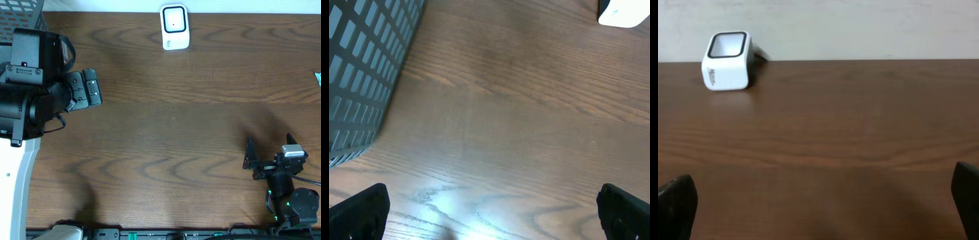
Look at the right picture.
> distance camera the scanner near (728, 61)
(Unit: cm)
That's 48.2cm.
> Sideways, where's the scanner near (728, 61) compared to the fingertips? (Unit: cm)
17.3cm to the left to line up with the scanner near (728, 61).
